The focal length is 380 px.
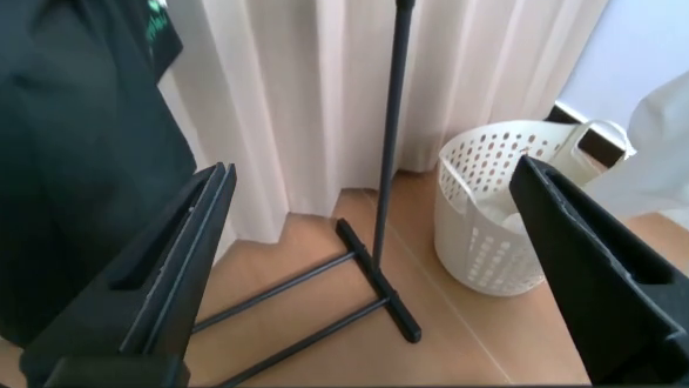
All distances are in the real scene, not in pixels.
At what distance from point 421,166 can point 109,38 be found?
41.65 inches

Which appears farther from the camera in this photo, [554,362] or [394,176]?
[394,176]

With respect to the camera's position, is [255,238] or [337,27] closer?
[337,27]

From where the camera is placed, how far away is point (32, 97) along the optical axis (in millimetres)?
290

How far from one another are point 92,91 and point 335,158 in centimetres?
75.7

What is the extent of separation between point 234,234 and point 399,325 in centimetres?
51.4

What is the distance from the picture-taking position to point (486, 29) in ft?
3.347

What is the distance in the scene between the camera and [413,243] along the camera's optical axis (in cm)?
116.3

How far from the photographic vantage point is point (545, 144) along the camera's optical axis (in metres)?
1.069

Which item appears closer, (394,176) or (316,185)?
(316,185)

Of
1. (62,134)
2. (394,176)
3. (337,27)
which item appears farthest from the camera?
(394,176)

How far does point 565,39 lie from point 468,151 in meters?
0.535

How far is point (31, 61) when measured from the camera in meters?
0.284

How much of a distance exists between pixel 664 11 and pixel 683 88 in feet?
2.860

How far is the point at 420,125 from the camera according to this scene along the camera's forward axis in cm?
117.3

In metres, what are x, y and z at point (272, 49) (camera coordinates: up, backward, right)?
(0.293, -0.778, -0.147)

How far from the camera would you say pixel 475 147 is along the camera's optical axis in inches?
42.56

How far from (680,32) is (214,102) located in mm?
1261

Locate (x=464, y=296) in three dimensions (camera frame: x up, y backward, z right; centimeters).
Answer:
(-27.9, -104.6, 32.2)

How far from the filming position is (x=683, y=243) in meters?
1.153

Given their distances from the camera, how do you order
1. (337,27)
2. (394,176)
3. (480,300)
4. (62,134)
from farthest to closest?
(394,176)
(480,300)
(337,27)
(62,134)

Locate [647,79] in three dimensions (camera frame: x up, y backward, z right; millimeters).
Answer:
(353, -1180, 932)

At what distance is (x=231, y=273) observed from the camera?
1.094 m
